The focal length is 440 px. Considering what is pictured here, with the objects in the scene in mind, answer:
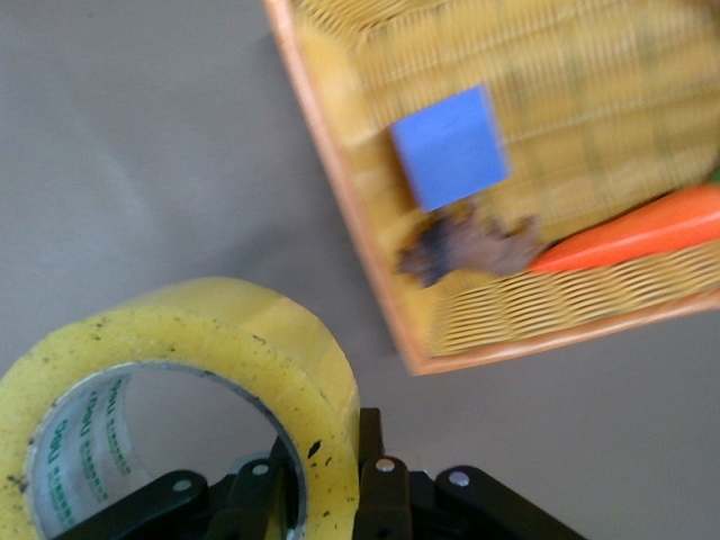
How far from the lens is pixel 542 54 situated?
0.312 m

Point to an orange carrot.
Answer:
(630, 231)

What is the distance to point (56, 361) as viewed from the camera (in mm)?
113

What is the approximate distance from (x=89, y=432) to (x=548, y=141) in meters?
0.336

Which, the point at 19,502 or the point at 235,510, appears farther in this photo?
the point at 19,502

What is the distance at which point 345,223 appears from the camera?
36.6 centimetres

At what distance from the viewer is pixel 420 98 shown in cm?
32.4

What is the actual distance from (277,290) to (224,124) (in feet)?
0.480

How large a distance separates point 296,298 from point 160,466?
25.9 centimetres

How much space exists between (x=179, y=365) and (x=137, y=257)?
32.2 centimetres

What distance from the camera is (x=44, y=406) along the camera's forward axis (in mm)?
116

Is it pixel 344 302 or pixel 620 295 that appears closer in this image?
pixel 620 295

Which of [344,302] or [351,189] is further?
[344,302]

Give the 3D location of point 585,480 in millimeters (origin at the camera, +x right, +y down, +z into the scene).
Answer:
(224, 210, 432)

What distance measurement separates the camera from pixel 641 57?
0.308 m

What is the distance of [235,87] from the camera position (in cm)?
33.8

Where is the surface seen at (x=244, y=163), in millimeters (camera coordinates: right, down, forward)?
(-97, -89, 357)

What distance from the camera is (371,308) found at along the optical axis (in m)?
0.389
